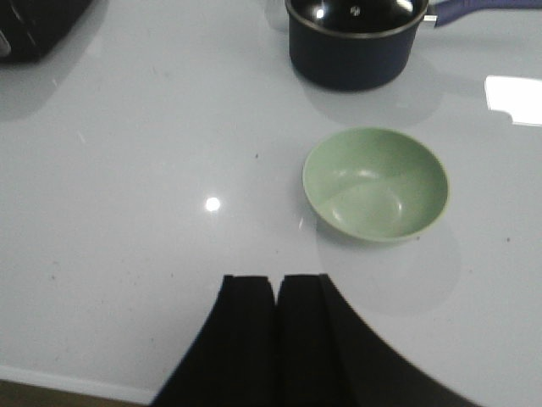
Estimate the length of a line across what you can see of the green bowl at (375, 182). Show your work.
Actual span ≈ 13.4 cm
Edge pixels: (303, 184), (447, 184)
Span in the image = 447 - 303 = 144 px
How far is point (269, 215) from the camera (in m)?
0.439
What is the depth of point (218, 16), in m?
0.640
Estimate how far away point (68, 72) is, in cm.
57.4
